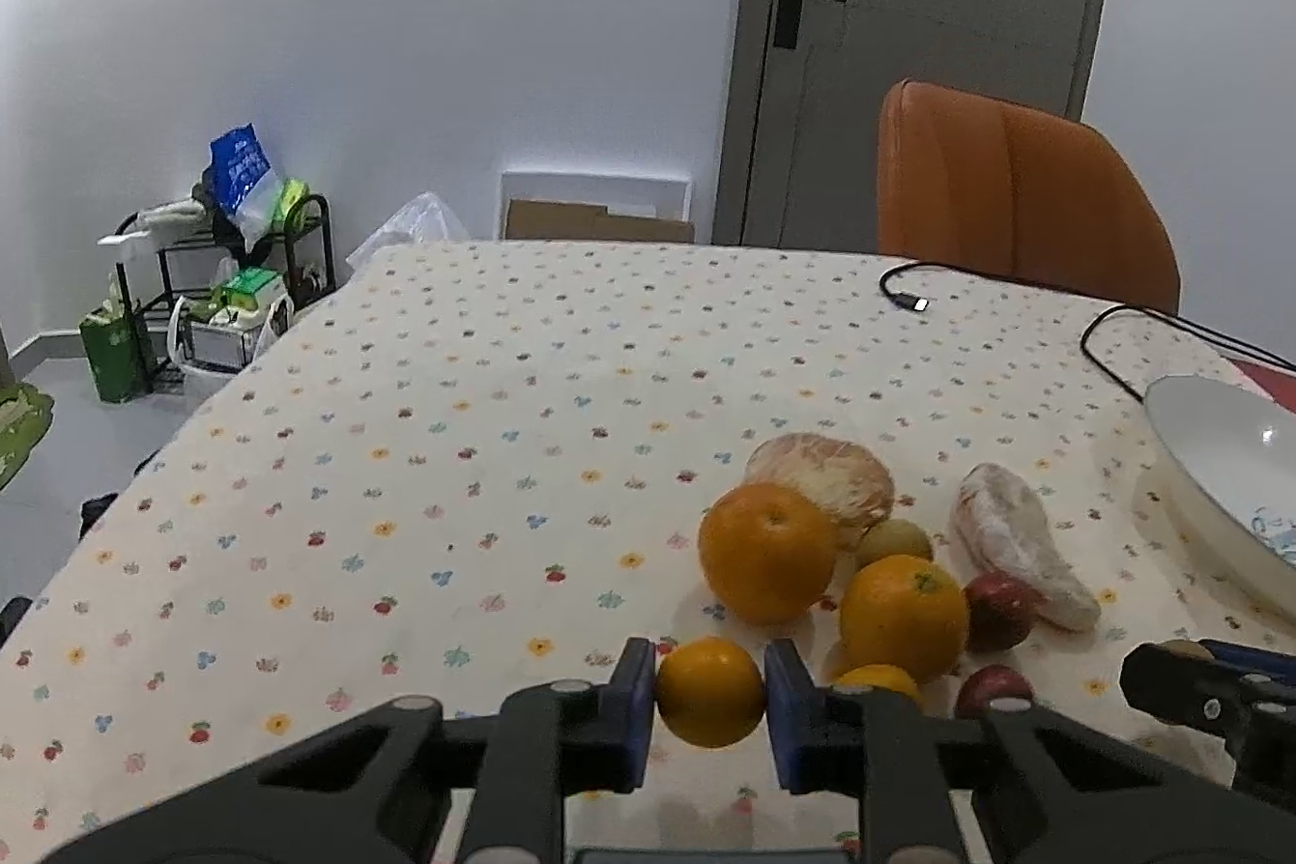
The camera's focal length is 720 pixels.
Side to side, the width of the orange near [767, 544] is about 0.041 metres.
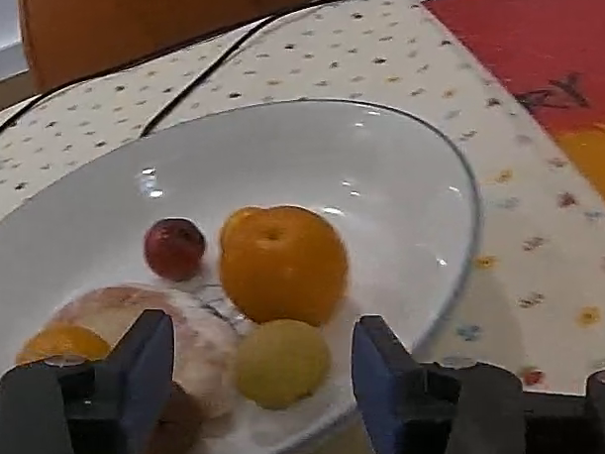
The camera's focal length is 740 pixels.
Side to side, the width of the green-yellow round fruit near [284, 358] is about 0.029 metres.
